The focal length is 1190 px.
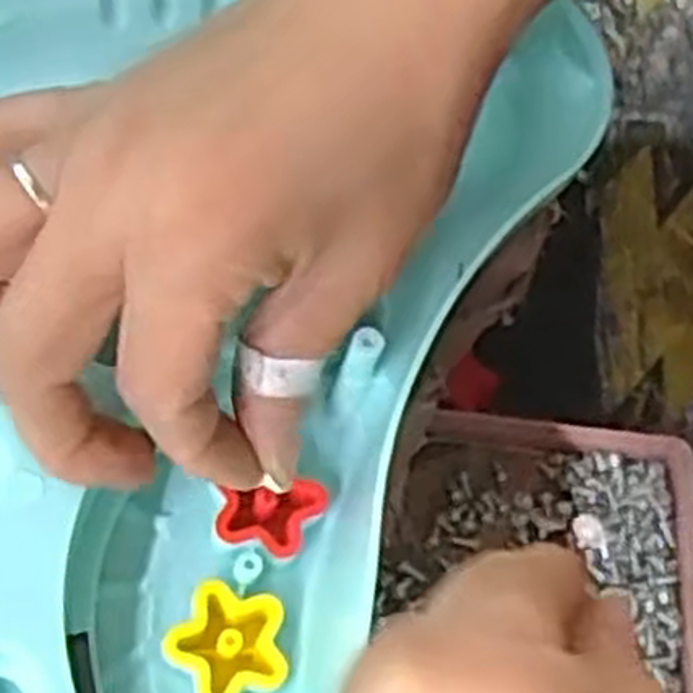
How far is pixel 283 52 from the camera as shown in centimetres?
22.3

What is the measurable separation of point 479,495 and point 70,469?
4.70 inches

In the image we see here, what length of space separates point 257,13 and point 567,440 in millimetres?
149

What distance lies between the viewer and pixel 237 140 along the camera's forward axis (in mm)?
212

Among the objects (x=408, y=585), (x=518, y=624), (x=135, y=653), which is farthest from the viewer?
(x=408, y=585)

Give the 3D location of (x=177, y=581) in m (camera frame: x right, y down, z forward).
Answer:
(-0.039, 0.054, 0.272)

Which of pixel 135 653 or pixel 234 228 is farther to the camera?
pixel 135 653

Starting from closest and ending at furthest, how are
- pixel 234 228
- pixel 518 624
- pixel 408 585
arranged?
pixel 518 624 < pixel 234 228 < pixel 408 585

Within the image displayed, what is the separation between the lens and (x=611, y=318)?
1.166ft

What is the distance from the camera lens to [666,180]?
0.381 m

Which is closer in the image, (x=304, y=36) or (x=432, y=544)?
(x=304, y=36)

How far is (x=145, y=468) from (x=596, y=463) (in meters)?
0.132

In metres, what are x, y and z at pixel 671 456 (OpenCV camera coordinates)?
(0.085, 0.029, 0.322)

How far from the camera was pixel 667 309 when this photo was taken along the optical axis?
360 millimetres

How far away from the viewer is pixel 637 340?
35.2 centimetres

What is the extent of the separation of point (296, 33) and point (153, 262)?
0.052 m

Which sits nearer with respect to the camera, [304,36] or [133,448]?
[304,36]

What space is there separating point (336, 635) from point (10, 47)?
0.567 ft

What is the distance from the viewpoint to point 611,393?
1.133ft

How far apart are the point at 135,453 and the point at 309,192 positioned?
7.2 centimetres

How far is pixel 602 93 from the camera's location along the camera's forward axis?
0.302 metres

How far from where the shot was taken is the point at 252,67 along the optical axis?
0.729ft

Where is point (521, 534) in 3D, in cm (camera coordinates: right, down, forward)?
(4.5, 4.9, 31.7)
